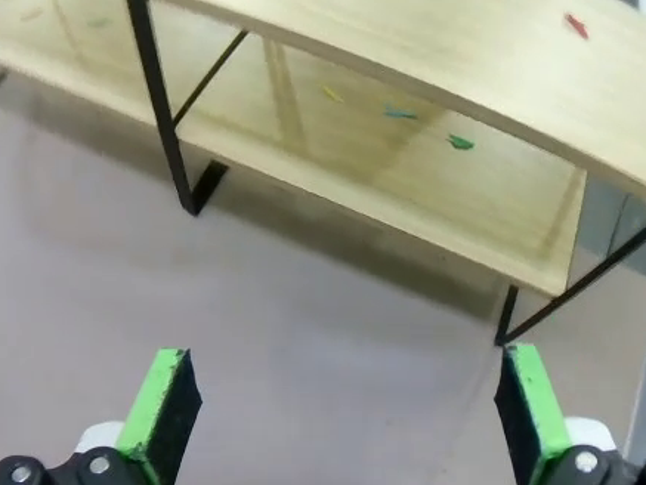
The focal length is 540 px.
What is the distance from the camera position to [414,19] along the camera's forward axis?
1.085 feet

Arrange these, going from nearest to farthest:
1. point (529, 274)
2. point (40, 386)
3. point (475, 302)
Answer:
point (529, 274) < point (40, 386) < point (475, 302)

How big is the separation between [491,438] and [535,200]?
0.878 ft

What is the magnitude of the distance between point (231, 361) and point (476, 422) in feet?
0.916

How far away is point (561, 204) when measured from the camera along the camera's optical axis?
19.35 inches

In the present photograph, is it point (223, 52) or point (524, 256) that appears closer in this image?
point (524, 256)

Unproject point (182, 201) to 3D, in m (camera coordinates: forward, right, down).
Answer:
(0.616, -0.166, -0.047)

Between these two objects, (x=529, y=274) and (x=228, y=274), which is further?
(x=228, y=274)

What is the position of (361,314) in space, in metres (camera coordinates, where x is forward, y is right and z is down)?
(0.600, 0.043, 0.081)

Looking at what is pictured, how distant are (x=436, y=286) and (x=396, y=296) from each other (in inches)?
2.01

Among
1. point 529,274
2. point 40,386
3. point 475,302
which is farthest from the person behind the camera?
point 475,302

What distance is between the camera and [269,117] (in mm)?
508

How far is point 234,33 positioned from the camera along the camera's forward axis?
1.829 feet

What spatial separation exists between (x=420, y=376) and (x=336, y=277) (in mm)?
149

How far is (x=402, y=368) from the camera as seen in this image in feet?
1.895

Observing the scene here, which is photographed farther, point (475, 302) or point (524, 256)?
point (475, 302)

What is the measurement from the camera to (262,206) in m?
0.646

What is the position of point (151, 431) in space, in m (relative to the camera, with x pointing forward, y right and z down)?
(0.102, -0.036, 0.039)

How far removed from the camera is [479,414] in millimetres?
560

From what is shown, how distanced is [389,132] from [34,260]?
1.473 ft

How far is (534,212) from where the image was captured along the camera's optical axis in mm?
486

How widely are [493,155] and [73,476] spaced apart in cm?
49.0

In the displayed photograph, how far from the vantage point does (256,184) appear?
2.160 feet
